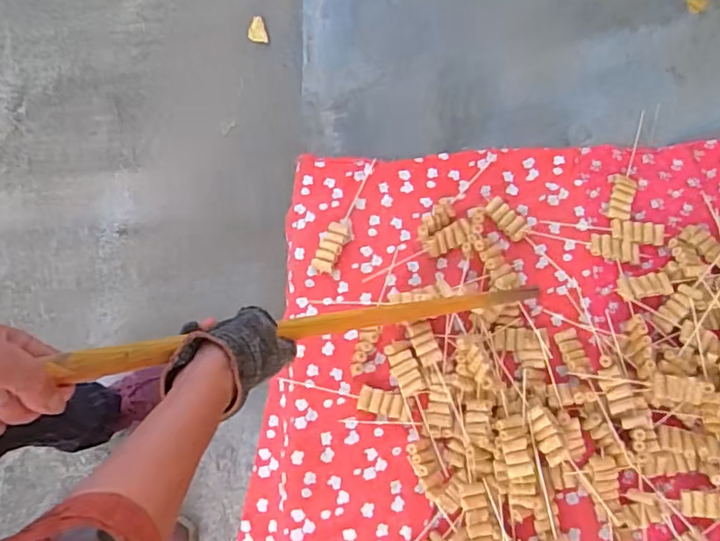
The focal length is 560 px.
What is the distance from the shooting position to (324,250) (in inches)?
38.39

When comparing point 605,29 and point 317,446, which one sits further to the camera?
point 605,29

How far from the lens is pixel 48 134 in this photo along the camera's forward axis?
1265mm

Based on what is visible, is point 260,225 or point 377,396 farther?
point 260,225

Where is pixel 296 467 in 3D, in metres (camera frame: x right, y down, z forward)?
(-0.101, 0.318, 0.921)

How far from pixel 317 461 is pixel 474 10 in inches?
34.31

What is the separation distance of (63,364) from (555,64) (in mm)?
971

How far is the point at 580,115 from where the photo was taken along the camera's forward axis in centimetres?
102.9

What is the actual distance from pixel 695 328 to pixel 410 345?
457 millimetres

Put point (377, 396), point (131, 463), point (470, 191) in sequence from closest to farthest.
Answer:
point (131, 463) < point (377, 396) < point (470, 191)

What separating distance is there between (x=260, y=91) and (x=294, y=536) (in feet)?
2.680

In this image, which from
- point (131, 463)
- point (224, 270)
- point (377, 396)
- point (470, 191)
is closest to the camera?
point (131, 463)

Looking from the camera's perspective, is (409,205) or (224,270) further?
(224,270)

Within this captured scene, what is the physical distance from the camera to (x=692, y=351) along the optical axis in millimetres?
872

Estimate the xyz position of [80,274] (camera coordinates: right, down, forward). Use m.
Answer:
(-0.559, 0.008, 1.173)

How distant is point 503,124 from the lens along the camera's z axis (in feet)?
3.388

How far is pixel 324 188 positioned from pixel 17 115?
75.9 centimetres

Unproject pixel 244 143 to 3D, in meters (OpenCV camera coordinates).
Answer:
(-0.229, -0.252, 1.141)

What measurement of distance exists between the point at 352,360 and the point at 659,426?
0.501 m

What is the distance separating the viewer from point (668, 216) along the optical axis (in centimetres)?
97.3

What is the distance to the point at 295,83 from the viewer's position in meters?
1.095

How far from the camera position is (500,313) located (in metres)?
0.922

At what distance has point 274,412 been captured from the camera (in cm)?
99.8
